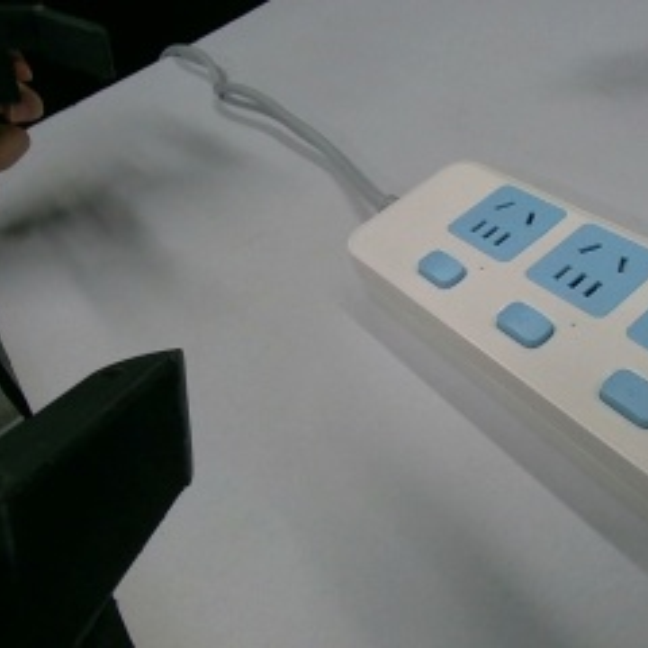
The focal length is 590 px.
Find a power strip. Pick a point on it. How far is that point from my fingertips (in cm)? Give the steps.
Where the fingertips would meet: pixel (455, 358), depth ≈ 11.2 cm
Power strip: pixel (622, 344), depth ≈ 17.3 cm
Ahead = object depth − fingertip depth = 17.3 − 11.2 = 6.1 cm
Right of the fingertips ≈ 5.4 cm
Down from the fingertips ≈ 0.0 cm
Straight-line distance = √(ahead² + right² + down²) = √(6.1² + 5.4² + 0.0²) = 8.1 cm
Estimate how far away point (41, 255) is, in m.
0.360
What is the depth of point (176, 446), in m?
0.087
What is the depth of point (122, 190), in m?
0.391
